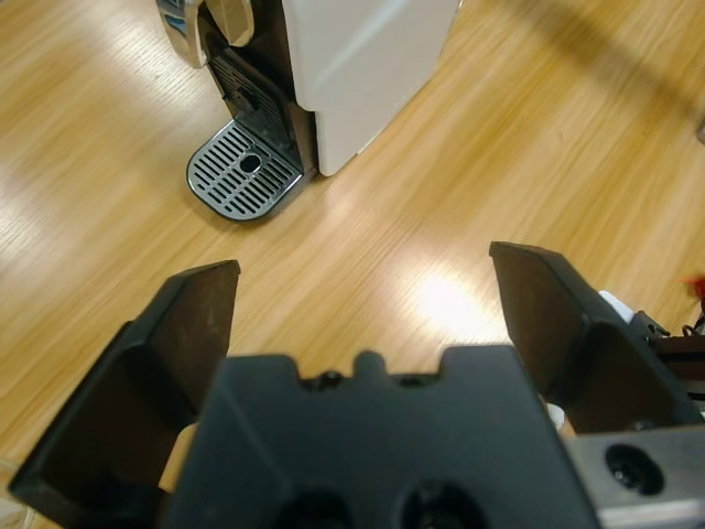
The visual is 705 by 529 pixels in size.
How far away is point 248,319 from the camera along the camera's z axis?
0.289 meters

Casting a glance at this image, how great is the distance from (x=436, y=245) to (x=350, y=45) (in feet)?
0.596

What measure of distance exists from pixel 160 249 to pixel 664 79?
0.621 meters

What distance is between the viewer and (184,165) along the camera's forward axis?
0.311 m

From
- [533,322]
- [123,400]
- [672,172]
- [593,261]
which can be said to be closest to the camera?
[123,400]

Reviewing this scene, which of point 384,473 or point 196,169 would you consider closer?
point 384,473

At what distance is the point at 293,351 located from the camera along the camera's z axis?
11.33 inches

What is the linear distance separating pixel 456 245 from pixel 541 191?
0.380 feet

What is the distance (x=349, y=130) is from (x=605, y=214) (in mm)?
285

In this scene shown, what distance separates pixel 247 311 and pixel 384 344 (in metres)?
0.127

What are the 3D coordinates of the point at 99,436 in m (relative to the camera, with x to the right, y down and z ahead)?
(-0.052, 0.030, 0.064)

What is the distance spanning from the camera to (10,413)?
253 mm

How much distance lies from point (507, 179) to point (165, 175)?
340 mm

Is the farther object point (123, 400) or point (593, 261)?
point (593, 261)

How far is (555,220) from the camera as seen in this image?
340 mm

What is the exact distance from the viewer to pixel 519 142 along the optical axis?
1.166 ft

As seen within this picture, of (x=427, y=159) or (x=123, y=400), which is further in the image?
(x=427, y=159)

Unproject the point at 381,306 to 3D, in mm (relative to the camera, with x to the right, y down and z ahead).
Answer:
(20, 20, 304)

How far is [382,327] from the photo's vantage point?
0.300 m

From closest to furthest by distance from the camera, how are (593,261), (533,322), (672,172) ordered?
(533,322), (593,261), (672,172)

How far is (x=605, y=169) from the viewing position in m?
0.360

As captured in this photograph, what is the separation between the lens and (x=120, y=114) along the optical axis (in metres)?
0.315

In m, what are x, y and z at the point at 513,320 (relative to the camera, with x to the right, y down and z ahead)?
(0.052, 0.012, 0.110)
